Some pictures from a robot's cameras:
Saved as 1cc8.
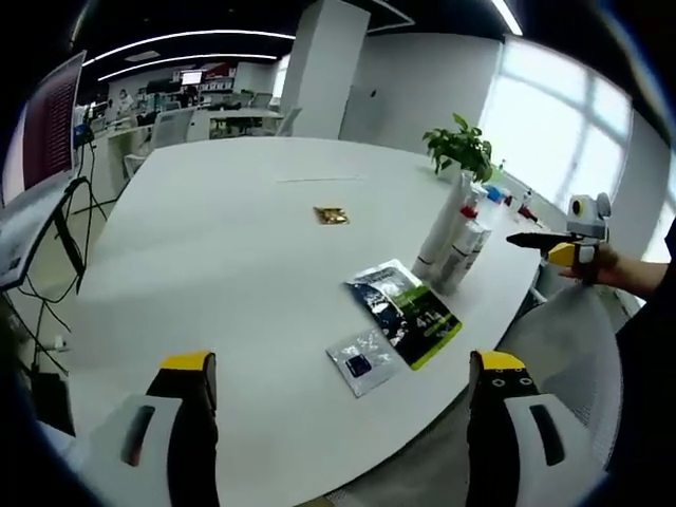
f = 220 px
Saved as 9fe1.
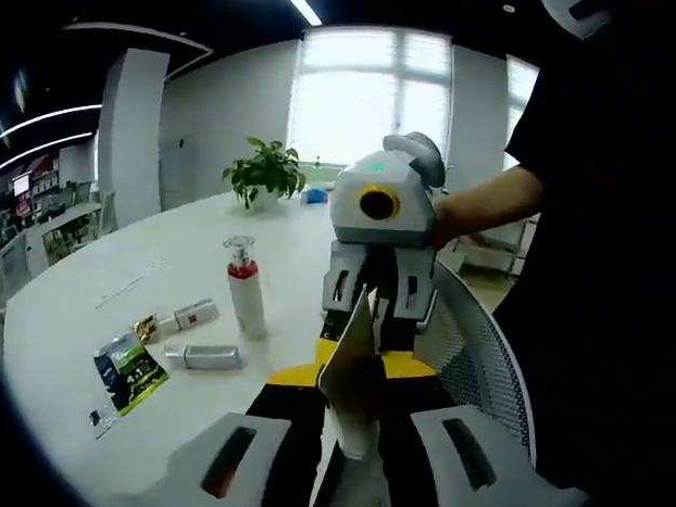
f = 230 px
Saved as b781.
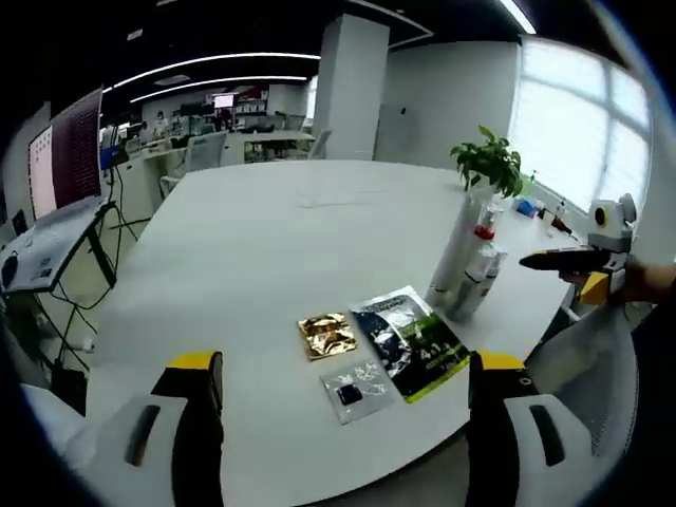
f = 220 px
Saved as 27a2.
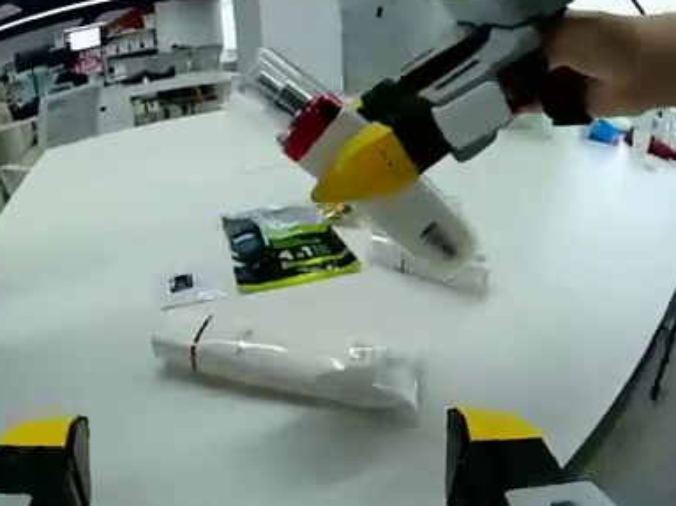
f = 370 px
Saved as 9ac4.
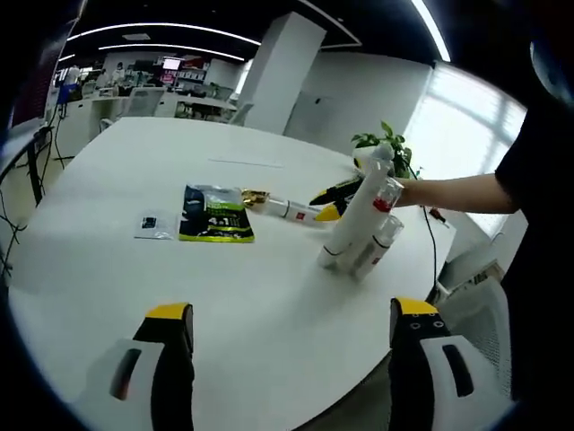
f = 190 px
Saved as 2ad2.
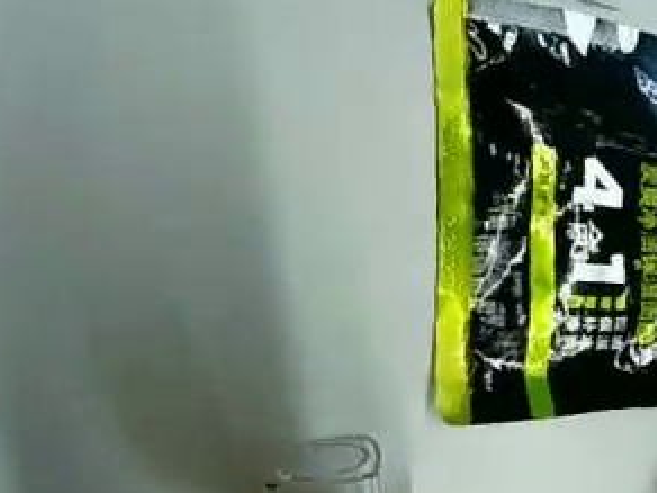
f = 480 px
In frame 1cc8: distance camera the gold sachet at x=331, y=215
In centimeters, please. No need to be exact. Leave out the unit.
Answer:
45
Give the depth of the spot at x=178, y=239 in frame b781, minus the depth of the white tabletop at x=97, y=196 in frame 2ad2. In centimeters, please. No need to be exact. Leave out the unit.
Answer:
28
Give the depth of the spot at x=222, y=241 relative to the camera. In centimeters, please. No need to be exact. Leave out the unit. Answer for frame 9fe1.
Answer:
70
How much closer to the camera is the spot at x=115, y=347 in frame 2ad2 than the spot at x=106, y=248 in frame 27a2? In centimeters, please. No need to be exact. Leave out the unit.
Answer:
26
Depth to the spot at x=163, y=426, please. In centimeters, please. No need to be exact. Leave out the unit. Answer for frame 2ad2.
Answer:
12
